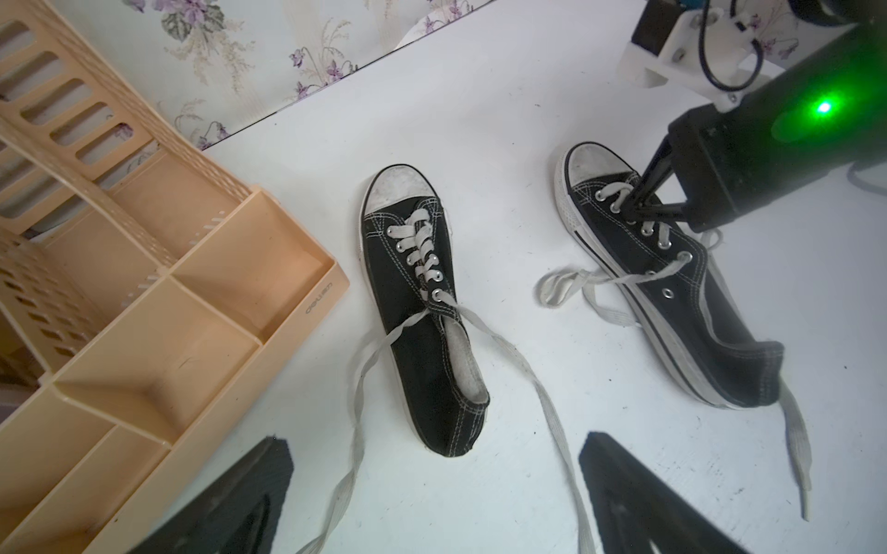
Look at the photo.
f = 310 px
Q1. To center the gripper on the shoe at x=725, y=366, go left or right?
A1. right

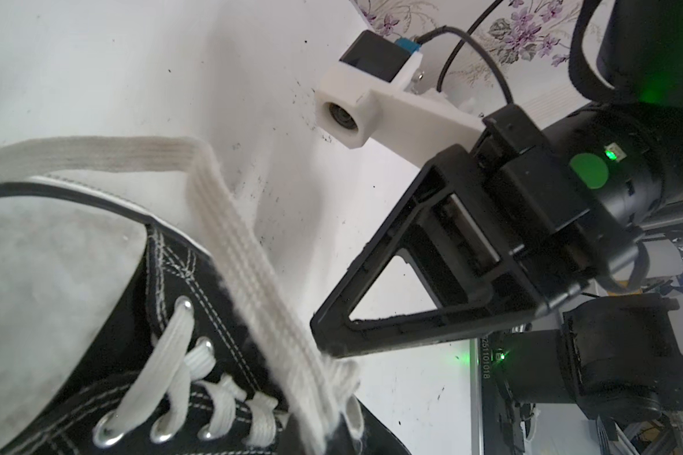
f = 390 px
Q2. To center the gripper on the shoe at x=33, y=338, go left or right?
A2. left

